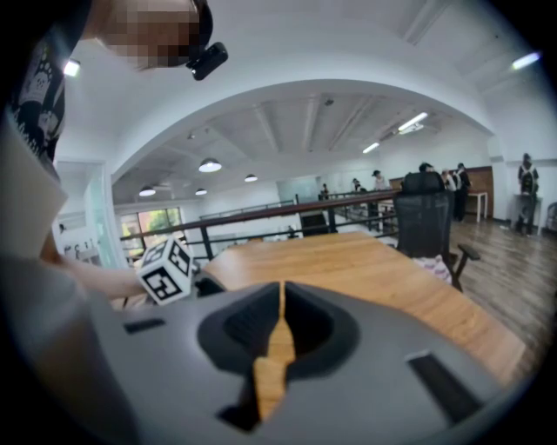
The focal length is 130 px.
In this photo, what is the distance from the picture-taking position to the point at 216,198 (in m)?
6.444

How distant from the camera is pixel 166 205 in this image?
492.7cm

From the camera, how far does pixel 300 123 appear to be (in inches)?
155.35

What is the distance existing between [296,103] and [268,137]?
189.9cm

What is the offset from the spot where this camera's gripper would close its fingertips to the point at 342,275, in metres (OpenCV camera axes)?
(0.225, 0.152, 0.326)

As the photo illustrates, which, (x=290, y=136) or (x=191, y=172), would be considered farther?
(x=191, y=172)

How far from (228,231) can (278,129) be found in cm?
536.5

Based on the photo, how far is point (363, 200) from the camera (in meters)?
1.025

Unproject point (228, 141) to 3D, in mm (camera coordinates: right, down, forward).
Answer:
(-1858, -2682, 3926)

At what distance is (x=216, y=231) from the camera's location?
21.774ft

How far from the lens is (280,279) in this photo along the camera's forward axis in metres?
0.477

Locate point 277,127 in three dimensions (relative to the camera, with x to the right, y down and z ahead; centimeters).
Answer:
(-18.8, -320.9, 402.1)

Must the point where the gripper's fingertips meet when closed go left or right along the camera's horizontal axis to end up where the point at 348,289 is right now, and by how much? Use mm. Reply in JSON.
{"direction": "right", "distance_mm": 211}

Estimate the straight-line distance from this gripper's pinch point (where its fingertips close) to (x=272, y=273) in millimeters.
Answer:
458

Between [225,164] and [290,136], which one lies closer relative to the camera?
[290,136]

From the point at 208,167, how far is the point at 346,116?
4.432 meters

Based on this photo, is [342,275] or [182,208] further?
[182,208]

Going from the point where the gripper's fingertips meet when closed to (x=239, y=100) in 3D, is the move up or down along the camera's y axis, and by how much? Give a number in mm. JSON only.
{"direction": "up", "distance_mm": 1233}

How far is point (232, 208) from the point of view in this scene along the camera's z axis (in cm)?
652.4

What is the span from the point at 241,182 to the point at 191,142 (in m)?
3.080

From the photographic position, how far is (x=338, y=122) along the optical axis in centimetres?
375.8

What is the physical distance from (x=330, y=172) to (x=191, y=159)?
621.0 cm

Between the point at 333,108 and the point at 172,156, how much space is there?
18.690ft

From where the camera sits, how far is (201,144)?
3.830 meters

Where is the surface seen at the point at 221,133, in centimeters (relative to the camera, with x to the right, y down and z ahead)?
(-186.6, -262.5, 337.2)

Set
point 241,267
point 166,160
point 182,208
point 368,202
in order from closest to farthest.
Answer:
point 241,267 → point 368,202 → point 166,160 → point 182,208

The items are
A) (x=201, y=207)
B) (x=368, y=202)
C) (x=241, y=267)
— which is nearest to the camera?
(x=241, y=267)
